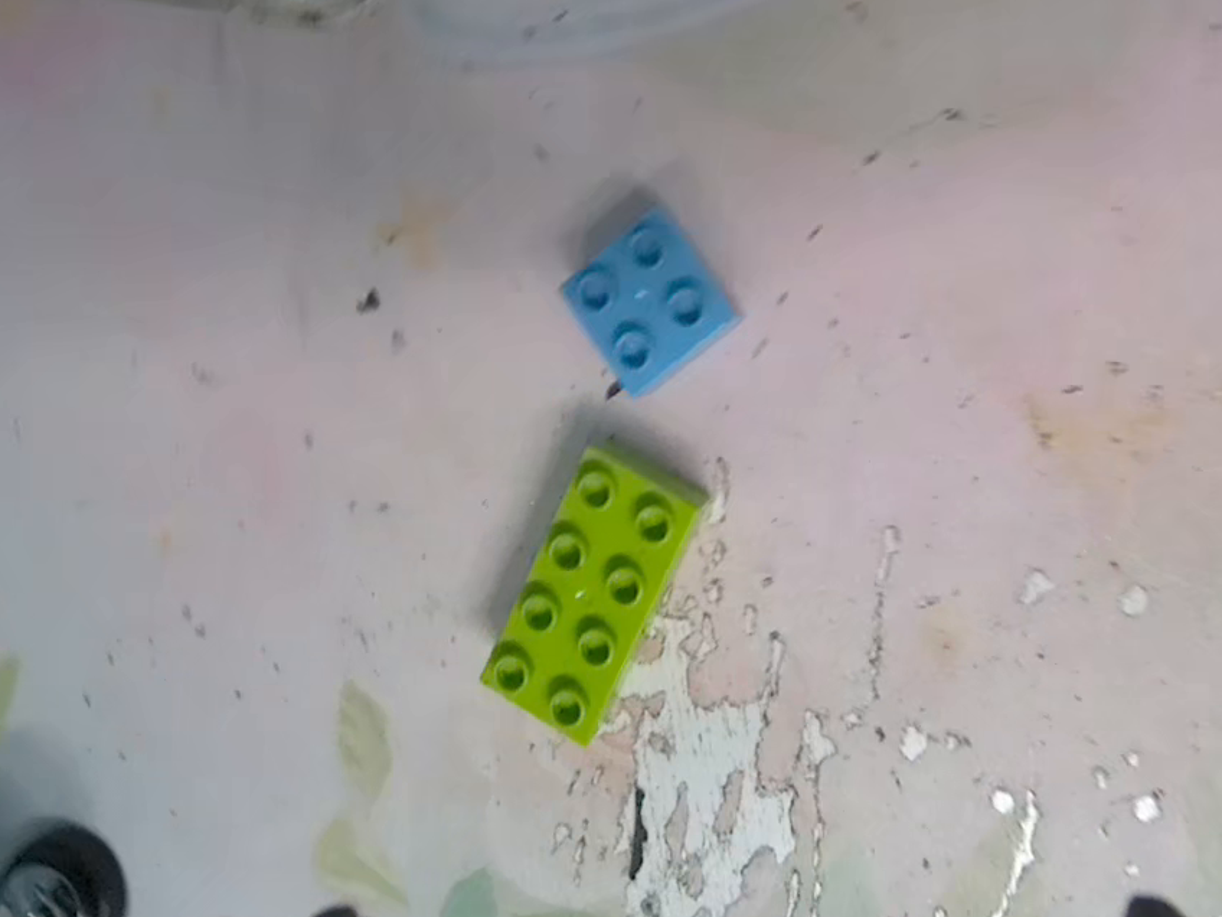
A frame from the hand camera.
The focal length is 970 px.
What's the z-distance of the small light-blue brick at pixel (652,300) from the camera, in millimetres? 242 mm
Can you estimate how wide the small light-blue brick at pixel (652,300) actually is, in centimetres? 3.3 cm
